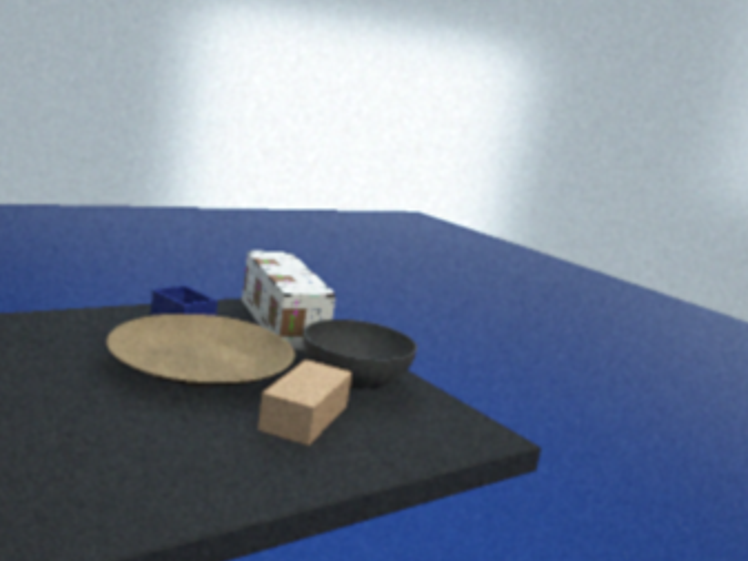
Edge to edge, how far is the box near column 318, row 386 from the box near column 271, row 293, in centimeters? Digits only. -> 13.3
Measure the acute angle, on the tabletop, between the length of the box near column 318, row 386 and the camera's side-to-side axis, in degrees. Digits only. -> 72
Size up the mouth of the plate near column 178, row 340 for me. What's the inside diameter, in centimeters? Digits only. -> 20.1
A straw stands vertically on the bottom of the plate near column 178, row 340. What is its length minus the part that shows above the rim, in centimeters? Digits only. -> 2.2
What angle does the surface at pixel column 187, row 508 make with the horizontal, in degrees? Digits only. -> 0
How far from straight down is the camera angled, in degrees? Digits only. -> 75
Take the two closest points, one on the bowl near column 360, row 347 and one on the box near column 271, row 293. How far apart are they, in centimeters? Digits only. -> 1.7
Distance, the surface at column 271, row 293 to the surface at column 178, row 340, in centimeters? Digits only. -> 13.6
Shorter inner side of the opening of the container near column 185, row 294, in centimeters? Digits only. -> 4.8
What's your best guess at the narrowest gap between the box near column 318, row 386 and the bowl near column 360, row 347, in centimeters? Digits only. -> 2.3
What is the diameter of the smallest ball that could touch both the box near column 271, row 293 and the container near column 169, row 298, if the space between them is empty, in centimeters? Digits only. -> 6.2
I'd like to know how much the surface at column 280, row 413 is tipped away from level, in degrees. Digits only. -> 90
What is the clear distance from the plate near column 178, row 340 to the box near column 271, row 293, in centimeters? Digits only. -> 1.2
